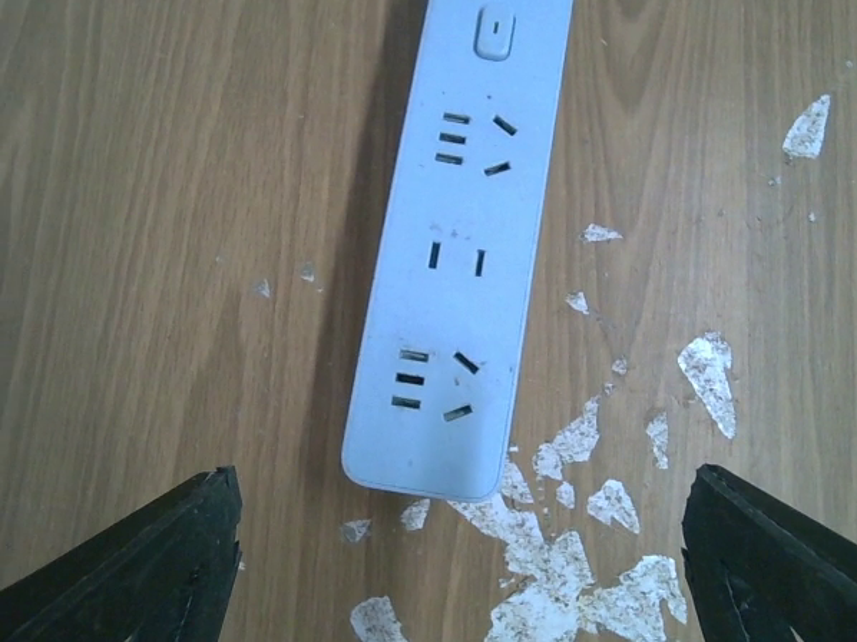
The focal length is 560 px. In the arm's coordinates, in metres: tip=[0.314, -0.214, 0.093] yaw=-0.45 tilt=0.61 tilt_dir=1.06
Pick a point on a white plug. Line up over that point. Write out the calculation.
White plug: at (444, 333)
Spot straight below the gripper: (451, 466)
Gap right in the picture ≈ -0.002 m
Gap up in the picture ≈ 0.036 m
Picture right, in the arm's axes = (cos(yaw), sin(yaw)) = (cos(-0.45), sin(-0.45)) = (0.900, -0.435)
Picture up, in the arm's axes = (-sin(yaw), cos(yaw)) = (0.435, 0.900)
Move = gap right · picture right + gap up · picture up = -0.002 · (0.900, -0.435) + 0.036 · (0.435, 0.900) = (0.014, 0.033) m
New position = tip + move = (0.314, -0.214) + (0.014, 0.033) = (0.328, -0.181) m
Distance to move = √(0.014² + 0.033²) = 0.036 m
Lined up before the move (within 0.02 m)? 0.036 ≥ 0.02, so no
